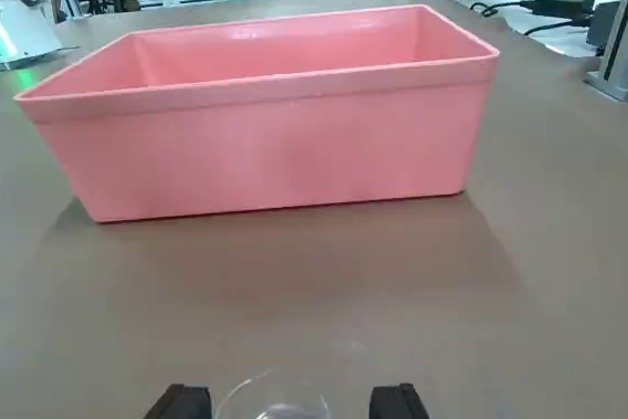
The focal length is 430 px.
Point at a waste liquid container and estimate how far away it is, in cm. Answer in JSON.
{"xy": [262, 127], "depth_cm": 28.9}
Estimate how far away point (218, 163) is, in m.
0.307
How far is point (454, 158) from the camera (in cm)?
31.1
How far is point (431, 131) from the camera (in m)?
0.295
